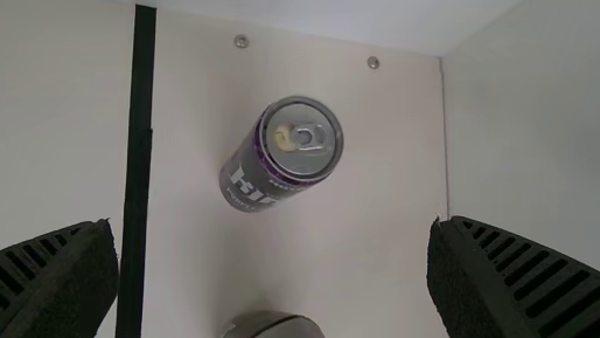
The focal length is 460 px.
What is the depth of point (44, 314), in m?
0.080
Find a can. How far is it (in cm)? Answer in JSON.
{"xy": [293, 149], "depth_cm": 28.0}
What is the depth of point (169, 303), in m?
0.386
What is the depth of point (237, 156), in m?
0.334
